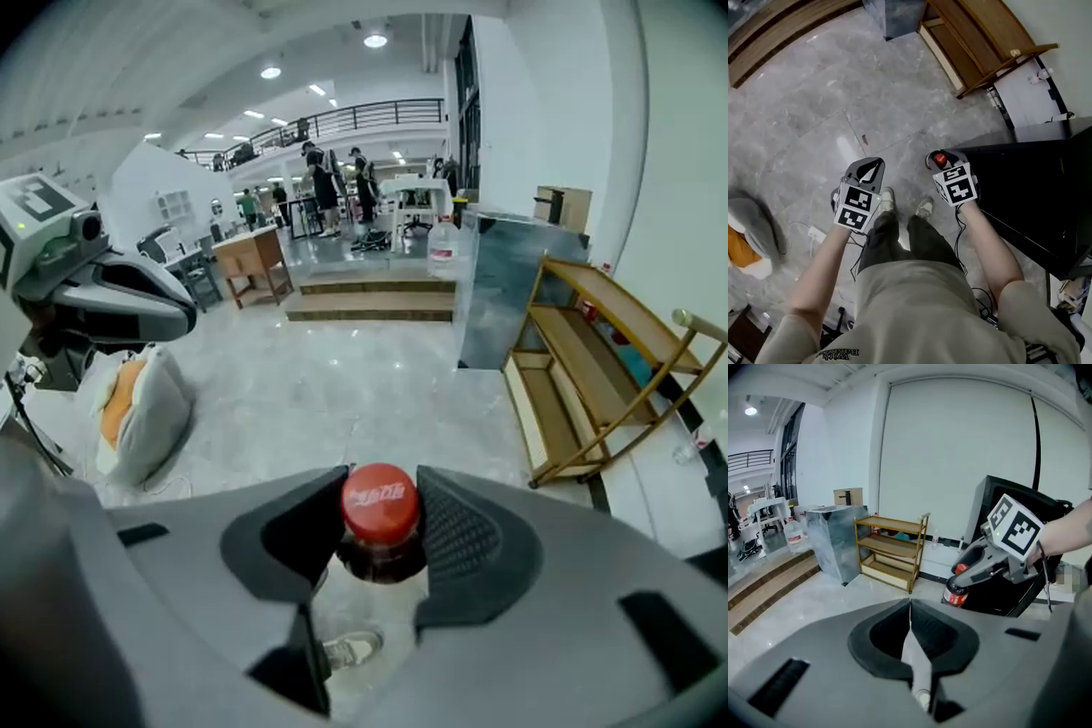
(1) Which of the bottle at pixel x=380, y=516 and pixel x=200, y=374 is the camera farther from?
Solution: Pixel x=200, y=374
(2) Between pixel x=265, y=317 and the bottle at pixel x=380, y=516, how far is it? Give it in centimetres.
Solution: 236 cm
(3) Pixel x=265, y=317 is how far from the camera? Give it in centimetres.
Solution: 212 cm
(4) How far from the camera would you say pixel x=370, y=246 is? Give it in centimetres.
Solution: 247 cm
